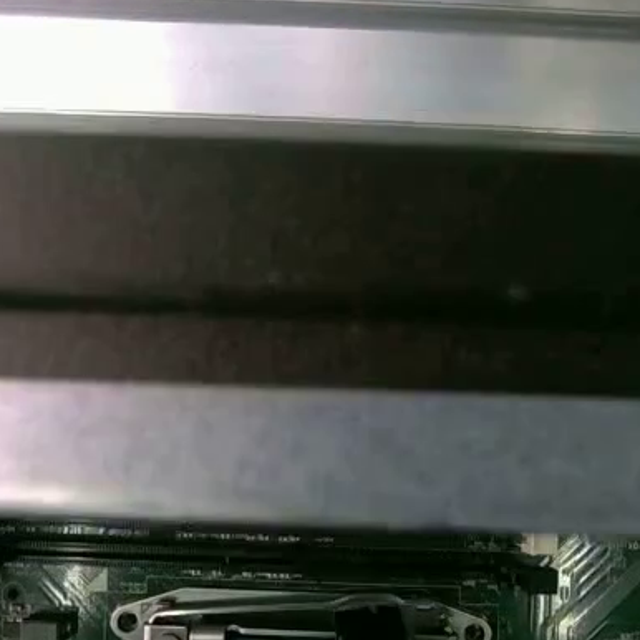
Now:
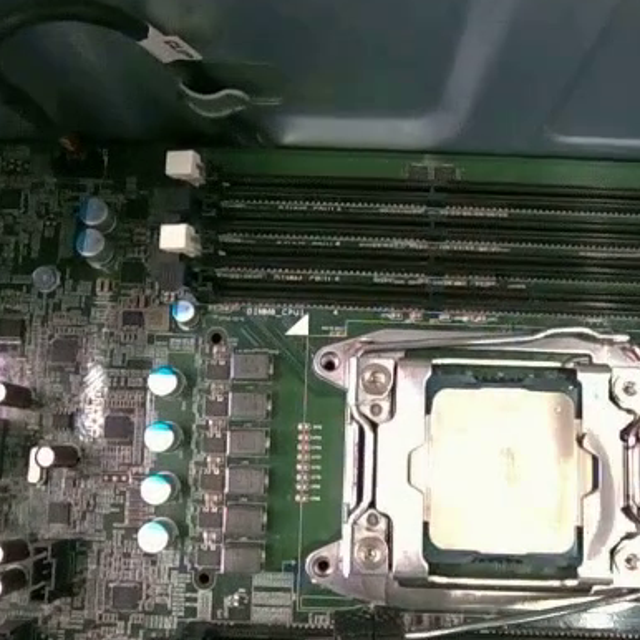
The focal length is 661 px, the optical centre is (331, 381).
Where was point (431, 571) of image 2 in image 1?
out of view
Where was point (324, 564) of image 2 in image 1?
out of view
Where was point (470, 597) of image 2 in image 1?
out of view
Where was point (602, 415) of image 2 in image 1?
out of view
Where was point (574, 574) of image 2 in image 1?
out of view
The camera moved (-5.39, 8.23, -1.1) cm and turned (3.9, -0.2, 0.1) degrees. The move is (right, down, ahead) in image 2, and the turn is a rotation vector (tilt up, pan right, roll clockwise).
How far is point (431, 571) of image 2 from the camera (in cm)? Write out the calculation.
Match in image 1: out of view, so can't triangulate
Depth by eye: about 17.6 cm
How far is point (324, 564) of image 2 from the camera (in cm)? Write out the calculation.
Match in image 1: out of view, so can't triangulate
Depth by eye: about 17.9 cm
